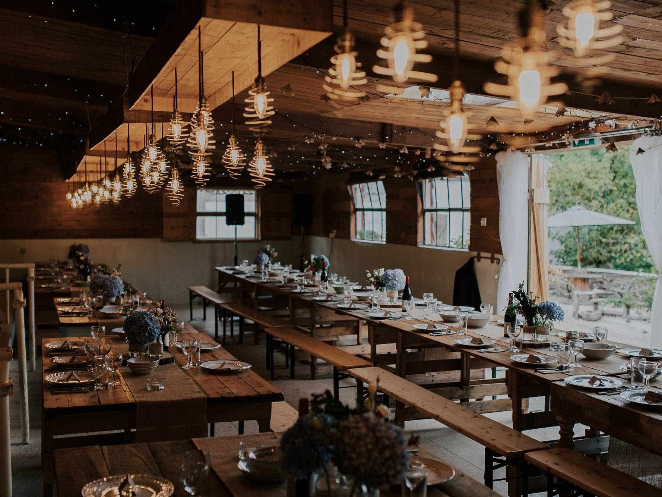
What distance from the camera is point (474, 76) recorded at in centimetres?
529

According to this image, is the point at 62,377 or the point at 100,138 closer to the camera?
the point at 62,377

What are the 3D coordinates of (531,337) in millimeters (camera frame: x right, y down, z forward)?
(1490, 661, 4911)

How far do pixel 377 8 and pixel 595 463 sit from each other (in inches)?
115

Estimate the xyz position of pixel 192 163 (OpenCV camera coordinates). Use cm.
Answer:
(-275, -169, 1317)

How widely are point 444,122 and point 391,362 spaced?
436 centimetres

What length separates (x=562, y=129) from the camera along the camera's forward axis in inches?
312

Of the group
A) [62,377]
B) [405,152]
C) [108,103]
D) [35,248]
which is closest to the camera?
[62,377]

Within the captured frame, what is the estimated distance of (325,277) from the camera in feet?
29.7

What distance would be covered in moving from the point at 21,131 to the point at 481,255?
8382 millimetres

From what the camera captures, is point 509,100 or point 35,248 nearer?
point 509,100

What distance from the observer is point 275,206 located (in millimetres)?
15577

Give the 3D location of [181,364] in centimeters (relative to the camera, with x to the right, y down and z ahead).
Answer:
(-92, 72, 412)

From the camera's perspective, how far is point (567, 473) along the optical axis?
3296mm

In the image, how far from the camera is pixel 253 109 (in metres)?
3.01

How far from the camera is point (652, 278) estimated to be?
14.6 m

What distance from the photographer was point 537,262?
8.69m

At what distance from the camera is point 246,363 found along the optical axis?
3.94 meters

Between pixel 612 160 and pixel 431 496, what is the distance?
17106 millimetres

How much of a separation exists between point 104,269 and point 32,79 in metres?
2.44

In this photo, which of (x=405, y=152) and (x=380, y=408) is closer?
(x=380, y=408)

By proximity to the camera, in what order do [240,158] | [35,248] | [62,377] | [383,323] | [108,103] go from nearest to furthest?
[62,377]
[240,158]
[383,323]
[108,103]
[35,248]

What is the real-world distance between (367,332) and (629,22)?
5.99 meters
